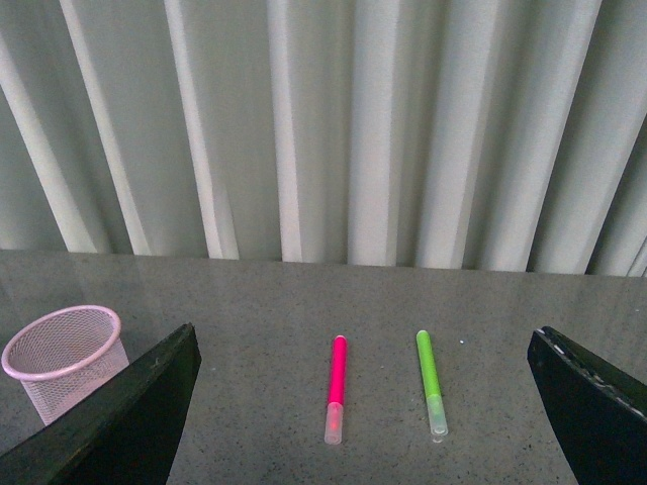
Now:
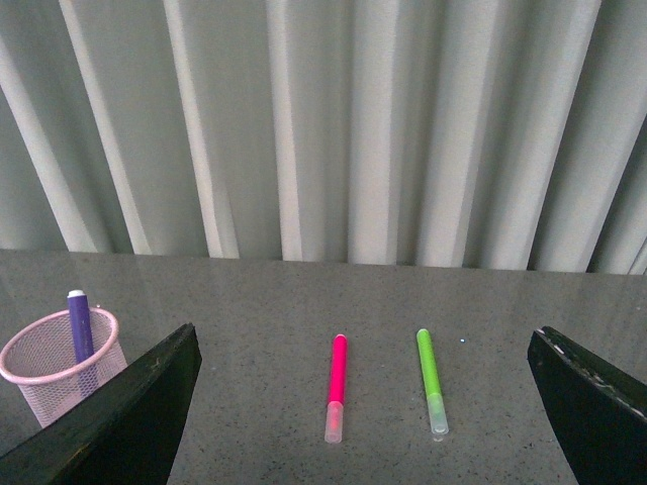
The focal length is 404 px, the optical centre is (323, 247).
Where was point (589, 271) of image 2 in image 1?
[588, 273]
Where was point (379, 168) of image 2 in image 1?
[379, 169]
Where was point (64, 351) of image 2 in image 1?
[65, 348]
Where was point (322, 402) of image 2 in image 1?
[322, 403]
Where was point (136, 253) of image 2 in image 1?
[136, 253]
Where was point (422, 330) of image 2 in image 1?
[421, 332]
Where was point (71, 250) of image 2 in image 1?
[70, 250]
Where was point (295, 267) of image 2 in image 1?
[295, 268]
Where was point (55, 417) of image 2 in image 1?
[57, 415]
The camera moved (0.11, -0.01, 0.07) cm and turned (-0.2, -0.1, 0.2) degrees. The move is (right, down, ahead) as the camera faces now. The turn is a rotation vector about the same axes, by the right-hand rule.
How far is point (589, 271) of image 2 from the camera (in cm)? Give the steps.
In image 1: (588, 273)
Lens distortion: small
Corrected for the turn = (588, 273) rotated by (0.2, 0.1, -0.2) degrees = (589, 271)
Disparity in x = 589 - 589 = 0 px, too small to triangulate
Depth by eye ≈ 63.5 cm
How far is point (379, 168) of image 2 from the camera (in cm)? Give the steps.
In image 1: (379, 169)
Lens distortion: small
Corrected for the turn = (379, 169) rotated by (0.2, 0.1, -0.2) degrees = (379, 167)
Disparity in y = 167 - 168 = -1 px, too small to triangulate
Depth by eye ≈ 56.4 cm
